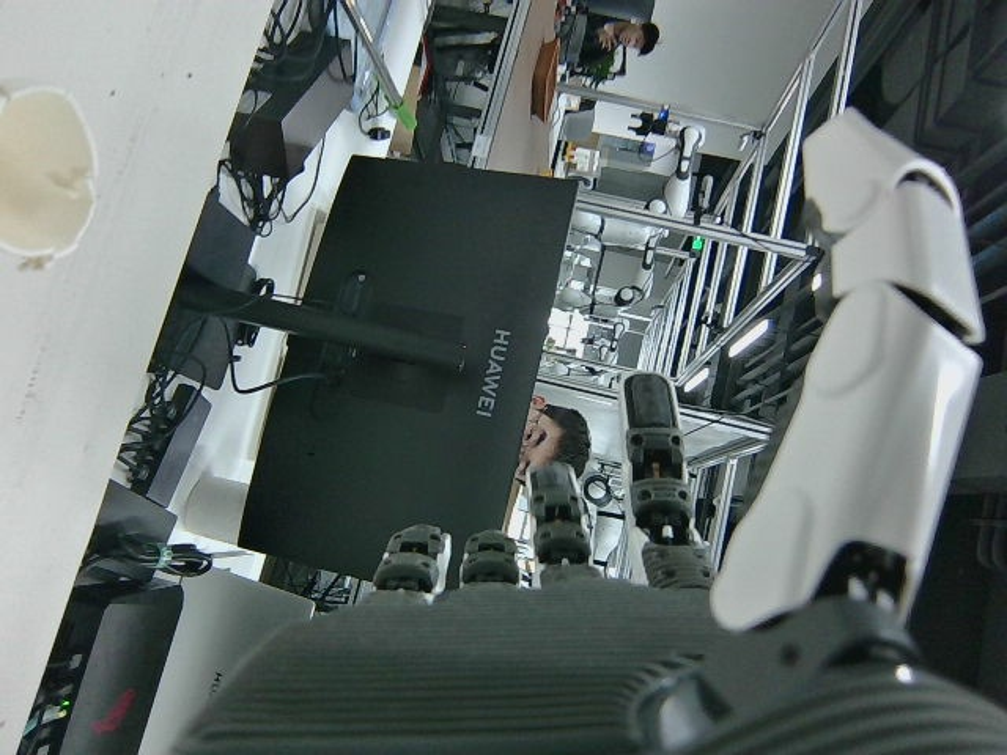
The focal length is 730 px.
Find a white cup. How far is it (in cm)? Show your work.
Pixel: (43, 172)
Endpoints: (48, 87), (48, 265)
Size in pixels = 265 - 87 = 178 px
Physical size: about 8.5 cm
Distance = focal length * physical size / size in pixels = 730 * 8.5 / 178 = 34.9 cm
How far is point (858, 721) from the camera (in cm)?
7.4
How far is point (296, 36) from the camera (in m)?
0.925
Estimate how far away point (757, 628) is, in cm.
9.0
